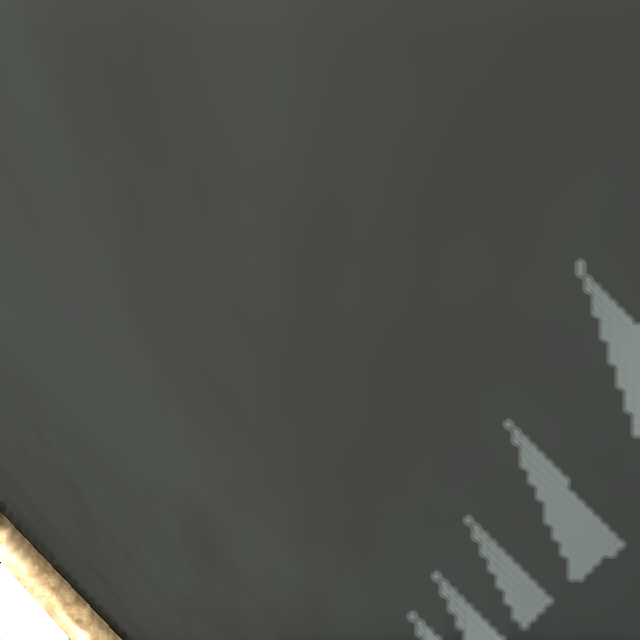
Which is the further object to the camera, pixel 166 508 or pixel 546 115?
pixel 166 508

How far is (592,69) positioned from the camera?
88 millimetres

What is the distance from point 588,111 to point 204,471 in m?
0.28

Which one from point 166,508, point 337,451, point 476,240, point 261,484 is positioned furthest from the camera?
point 166,508

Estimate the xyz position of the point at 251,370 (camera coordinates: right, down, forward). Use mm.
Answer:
(-27, 20, 214)

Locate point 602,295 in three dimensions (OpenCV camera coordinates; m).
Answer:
(0.055, -0.005, 0.108)

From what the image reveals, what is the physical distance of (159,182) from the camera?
181 millimetres

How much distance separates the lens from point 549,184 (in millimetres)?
102

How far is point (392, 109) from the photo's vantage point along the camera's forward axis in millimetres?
113

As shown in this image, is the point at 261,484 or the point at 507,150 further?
the point at 261,484

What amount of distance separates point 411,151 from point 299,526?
0.21 m

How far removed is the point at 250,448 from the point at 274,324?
0.09 metres

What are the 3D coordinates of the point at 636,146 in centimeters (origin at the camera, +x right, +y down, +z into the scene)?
(5.1, -2.8, 9.0)

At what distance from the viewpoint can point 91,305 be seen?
0.28 meters

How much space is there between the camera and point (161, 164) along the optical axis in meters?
0.17

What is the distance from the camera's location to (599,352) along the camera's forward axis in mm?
115

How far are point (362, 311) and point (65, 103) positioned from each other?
0.13 meters

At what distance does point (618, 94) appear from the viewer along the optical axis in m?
0.09

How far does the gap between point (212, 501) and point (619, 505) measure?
0.845 feet

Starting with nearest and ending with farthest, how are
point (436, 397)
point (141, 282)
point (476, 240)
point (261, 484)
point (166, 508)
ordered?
1. point (476, 240)
2. point (436, 397)
3. point (141, 282)
4. point (261, 484)
5. point (166, 508)

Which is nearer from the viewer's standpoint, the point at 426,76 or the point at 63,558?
the point at 426,76

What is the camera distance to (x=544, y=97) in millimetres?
94

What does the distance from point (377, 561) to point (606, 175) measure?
197 millimetres
